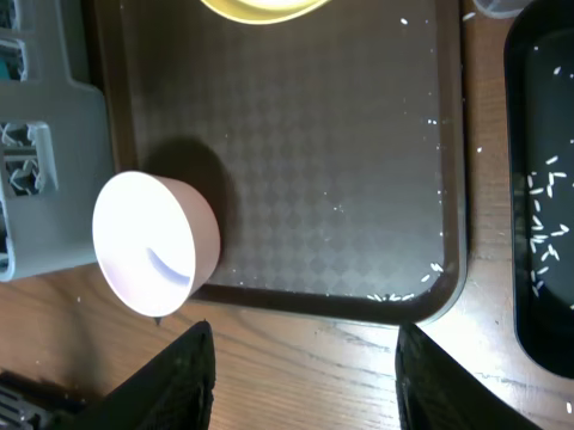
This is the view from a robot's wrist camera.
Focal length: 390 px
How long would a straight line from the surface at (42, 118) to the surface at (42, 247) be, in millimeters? roughly 111 mm
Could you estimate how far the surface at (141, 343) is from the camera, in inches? It's about 16.5 in away.
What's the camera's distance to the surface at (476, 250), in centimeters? The depth is 23.4 cm.
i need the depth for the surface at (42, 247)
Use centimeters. Maybe 33.9 cm.
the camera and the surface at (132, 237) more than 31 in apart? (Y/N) N
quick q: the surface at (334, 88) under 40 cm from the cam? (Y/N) Y
